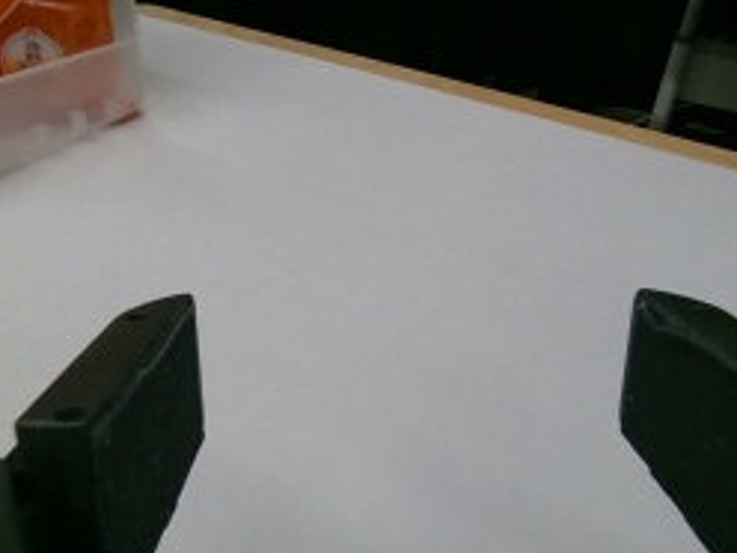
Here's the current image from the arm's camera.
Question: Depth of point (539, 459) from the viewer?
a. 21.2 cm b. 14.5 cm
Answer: a

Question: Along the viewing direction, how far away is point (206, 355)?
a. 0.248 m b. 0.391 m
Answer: a

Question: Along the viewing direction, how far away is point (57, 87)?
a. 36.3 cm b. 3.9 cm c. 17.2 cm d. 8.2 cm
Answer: a

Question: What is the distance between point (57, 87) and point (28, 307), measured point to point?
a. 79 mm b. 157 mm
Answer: b

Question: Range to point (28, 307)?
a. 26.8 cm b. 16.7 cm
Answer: a

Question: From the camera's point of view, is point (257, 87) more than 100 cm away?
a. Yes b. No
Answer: b

